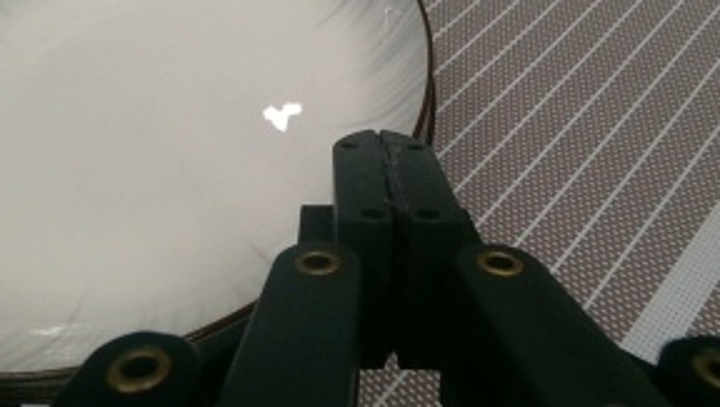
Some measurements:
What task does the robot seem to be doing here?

It isn't clear, but the gripper is closed and held over the surface, with no object plainly in its grasp.

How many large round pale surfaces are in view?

There is one large round pale surface in view.

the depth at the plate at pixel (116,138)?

That's 0.186 metres.

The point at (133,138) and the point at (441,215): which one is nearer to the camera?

The point at (441,215) is in front.

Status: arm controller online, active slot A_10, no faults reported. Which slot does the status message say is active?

The active slot is A_10.

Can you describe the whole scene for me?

A dark gripper with brass-coloured rings at its joints reaches into view from the bottom. Beside it is a large, round, pale, shiny surface with a dark rim, resting on a brownish woven material with white stripes.

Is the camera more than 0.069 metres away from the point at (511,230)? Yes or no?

yes

